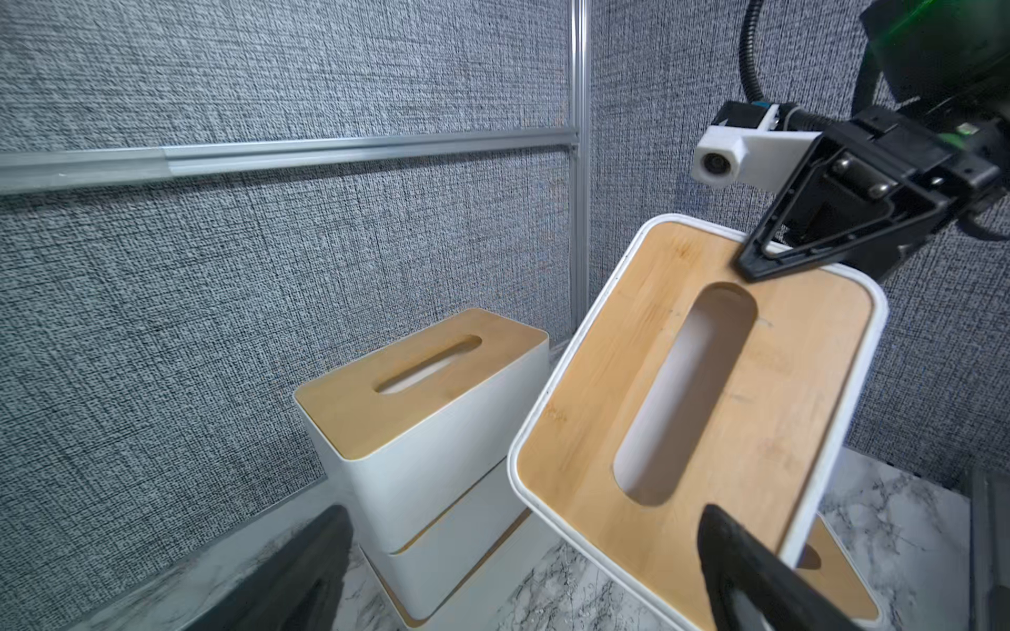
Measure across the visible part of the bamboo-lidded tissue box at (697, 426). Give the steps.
Real size ≈ 16.7 cm
Opposite edges: (612, 577), (783, 277)
Apparent size = √((783 - 612)² + (577 - 277)²) = 345 px
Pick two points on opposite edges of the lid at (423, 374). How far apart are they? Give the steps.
Real size ≈ 20.1 cm
Opposite edges: (318, 428), (525, 324)
Apparent size = √((525 - 318)² + (428 - 324)²) = 232 px
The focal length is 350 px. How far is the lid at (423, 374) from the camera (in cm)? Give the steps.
Depth = focal length · real size / apparent size = 350 · 20.1 / 232 = 30.3 cm
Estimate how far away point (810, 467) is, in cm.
15.6
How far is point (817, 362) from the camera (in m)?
0.170
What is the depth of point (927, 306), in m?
0.496
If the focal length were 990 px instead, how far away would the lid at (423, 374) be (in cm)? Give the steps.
Depth = focal length · real size / apparent size = 990 · 20.1 / 232 = 85.8 cm
